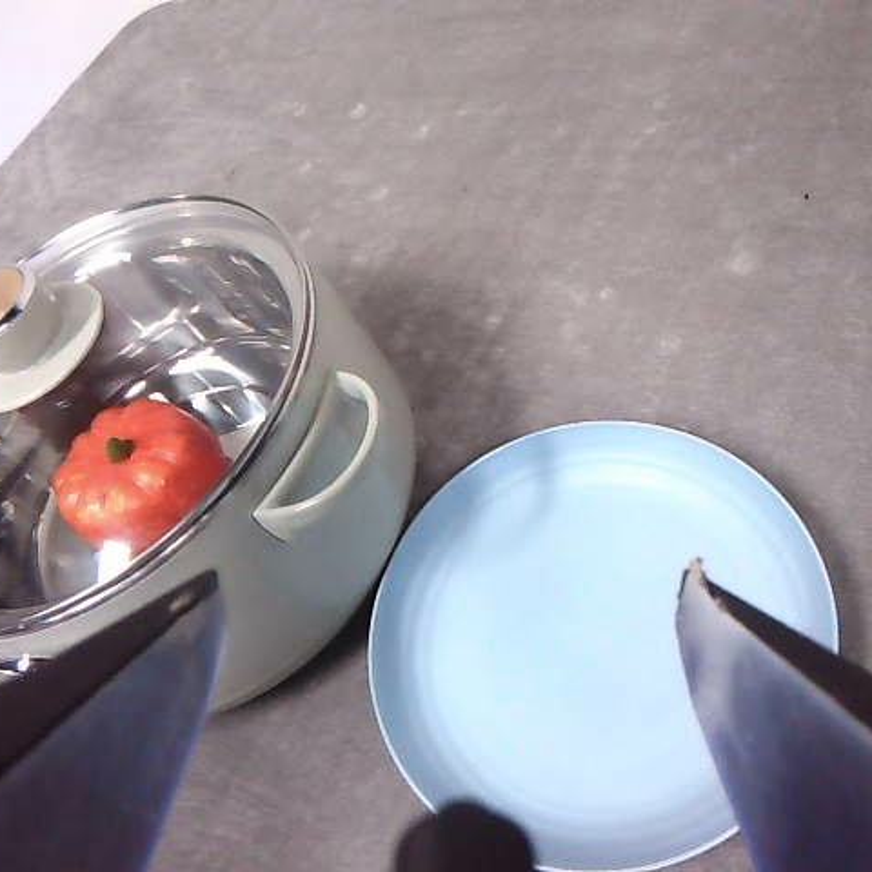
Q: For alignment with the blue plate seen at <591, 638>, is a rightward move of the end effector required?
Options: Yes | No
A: Yes
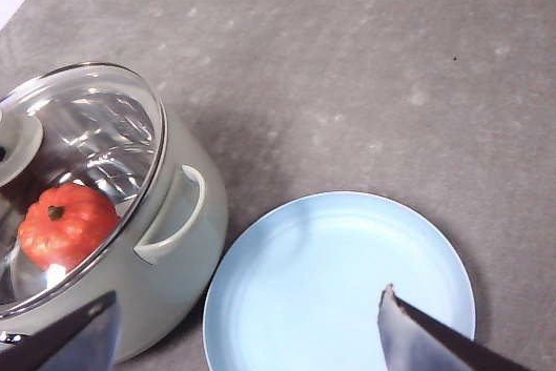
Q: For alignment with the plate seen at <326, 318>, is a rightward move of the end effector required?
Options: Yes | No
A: Yes
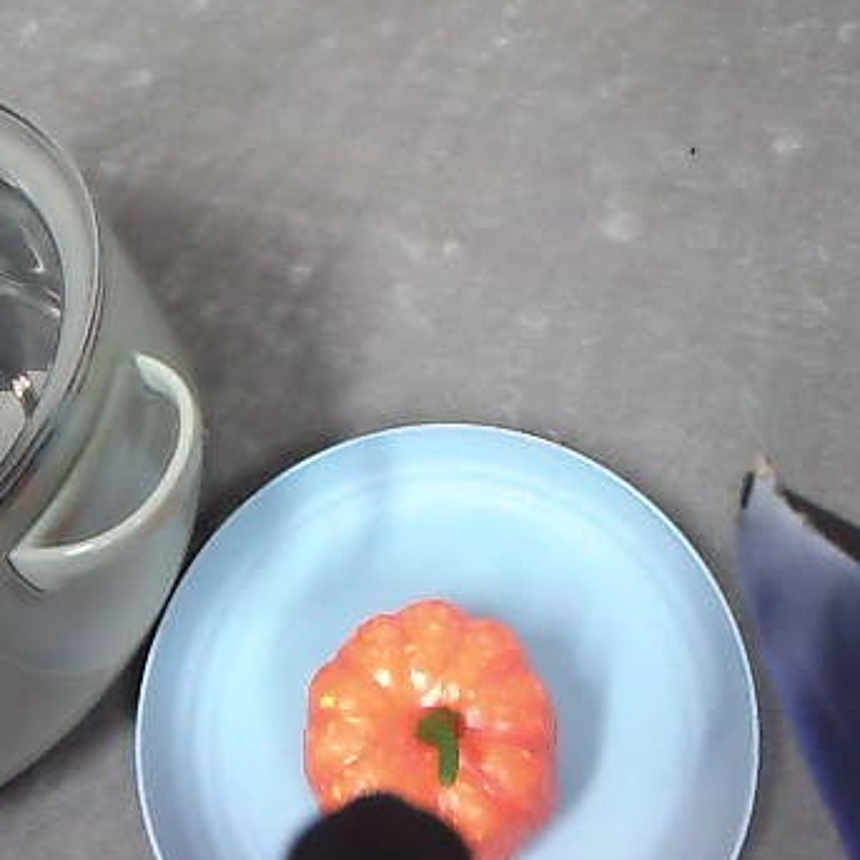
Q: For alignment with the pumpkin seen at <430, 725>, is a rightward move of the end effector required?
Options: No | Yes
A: Yes
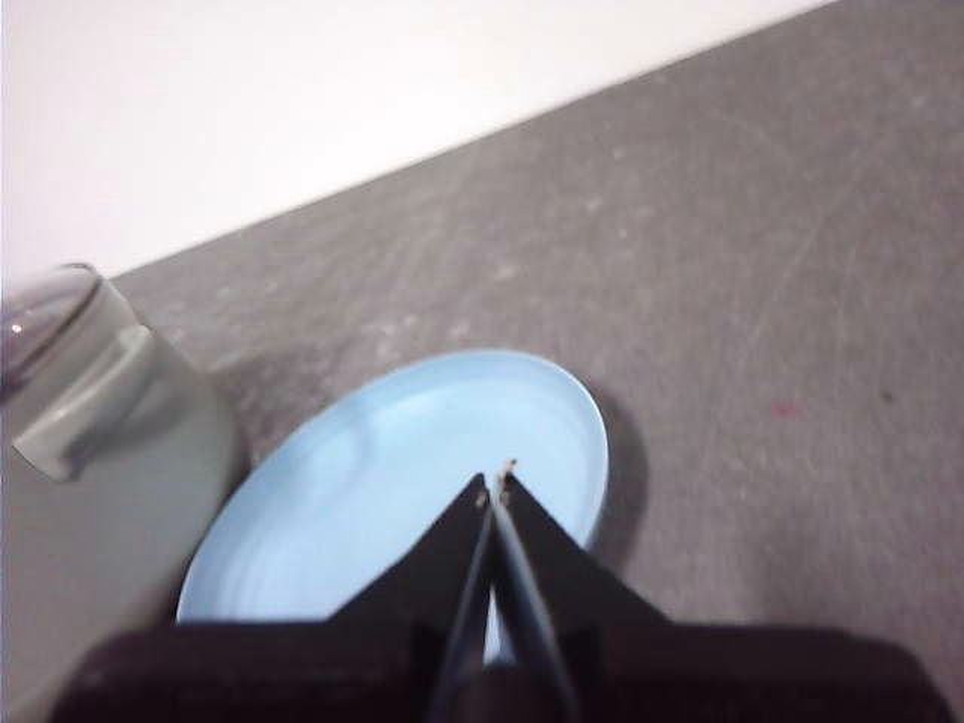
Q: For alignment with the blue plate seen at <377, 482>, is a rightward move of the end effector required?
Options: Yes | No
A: No
